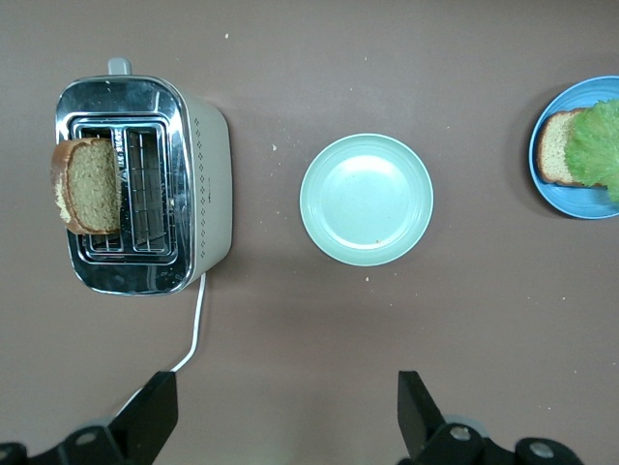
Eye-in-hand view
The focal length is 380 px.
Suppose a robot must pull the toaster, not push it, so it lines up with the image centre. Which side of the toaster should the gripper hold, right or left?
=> Right.
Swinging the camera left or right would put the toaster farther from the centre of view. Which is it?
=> Right.
